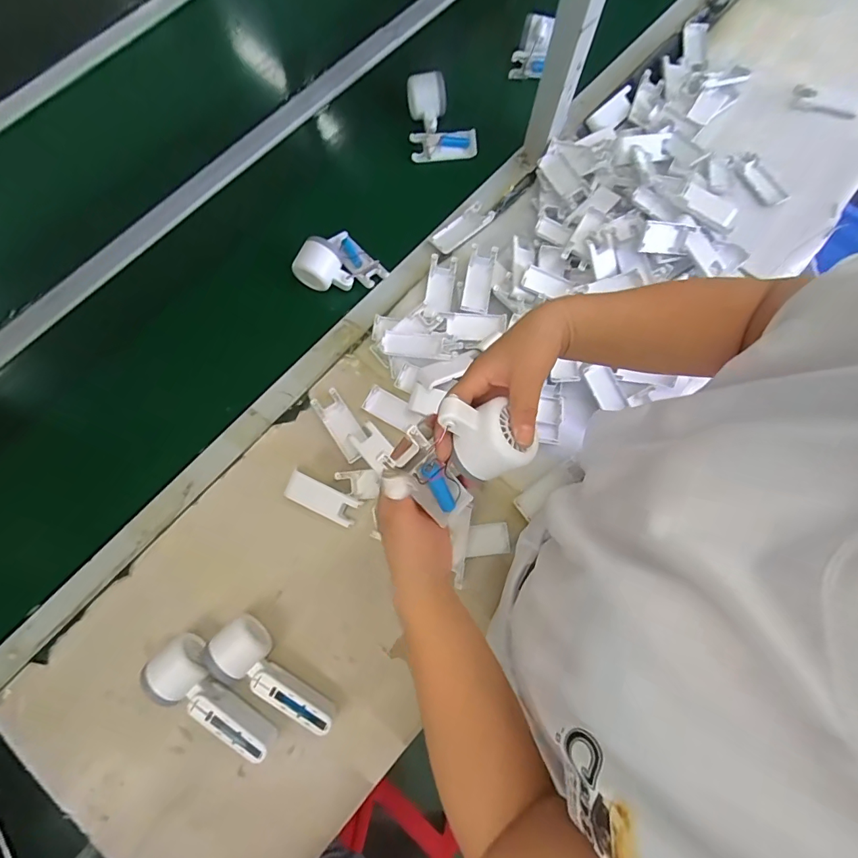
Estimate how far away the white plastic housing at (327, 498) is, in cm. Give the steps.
Edge pixels: (286, 487), (354, 519)
True size ≈ 10.0 cm
Size in pixels = sqrt((354 - 286)^2 + (519 - 487)^2) = 75 px
Focal length ≈ 430 px
Distance = focal length * true size / size in pixels = 430 * 10.0 / 75 = 57.3 cm
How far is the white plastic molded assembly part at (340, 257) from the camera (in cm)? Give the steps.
Edge pixels: (292, 273), (389, 273)
True size ≈ 14.2 cm
Size in pixels = 389 - 292 = 97 px
Distance = focal length * true size / size in pixels = 430 * 14.2 / 97 = 62.9 cm
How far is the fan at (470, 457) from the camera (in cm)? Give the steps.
Edge pixels: (389, 498), (506, 399)
True size ≈ 12.5 cm
Size in pixels = sqrt((506 - 389)^2 + (498 - 399)^2) = 153 px
Distance = focal length * true size / size in pixels = 430 * 12.5 / 153 = 35.1 cm
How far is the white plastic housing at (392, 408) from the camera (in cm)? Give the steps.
Edge pixels: (367, 395), (417, 424)
True size ≈ 8.2 cm
Size in pixels = sqrt((417 - 367)^2 + (424 - 395)^2) = 58 px
Distance = focal length * true size / size in pixels = 430 * 8.2 / 58 = 60.8 cm
